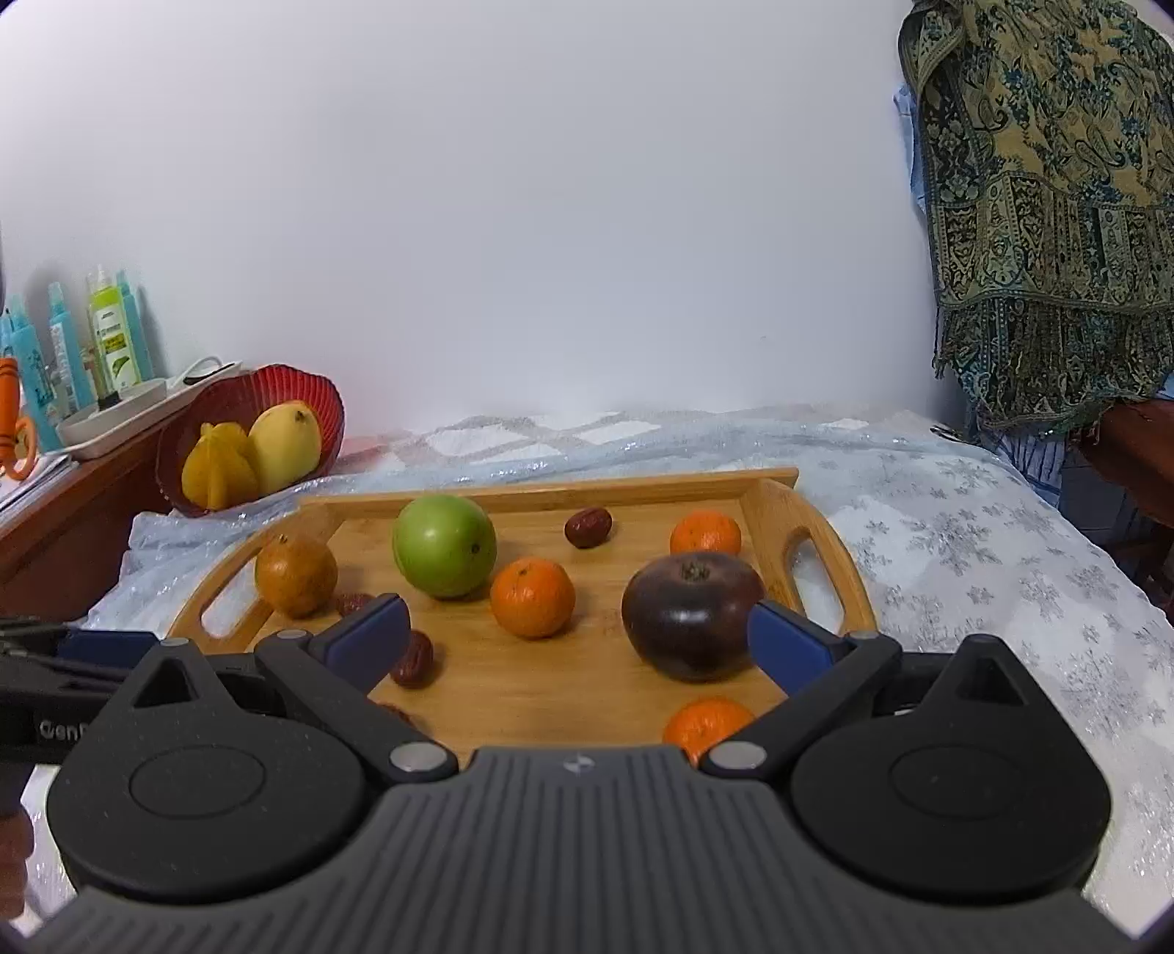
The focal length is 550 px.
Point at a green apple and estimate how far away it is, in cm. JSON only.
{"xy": [442, 538], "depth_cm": 28.1}
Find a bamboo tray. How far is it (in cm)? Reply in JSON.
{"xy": [580, 687], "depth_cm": 23.6}
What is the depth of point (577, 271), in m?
0.613
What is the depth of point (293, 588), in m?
0.280
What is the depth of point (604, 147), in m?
0.546
